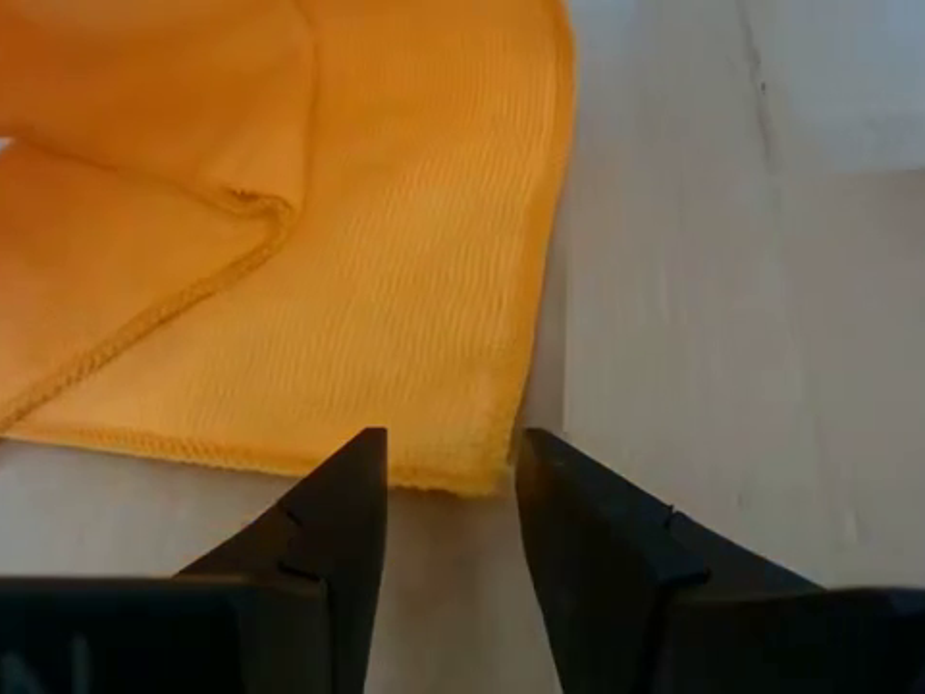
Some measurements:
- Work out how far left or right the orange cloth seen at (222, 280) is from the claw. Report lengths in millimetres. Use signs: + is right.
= -56
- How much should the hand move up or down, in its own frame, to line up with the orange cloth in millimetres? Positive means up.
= +19
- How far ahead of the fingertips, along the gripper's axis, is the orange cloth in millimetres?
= 58
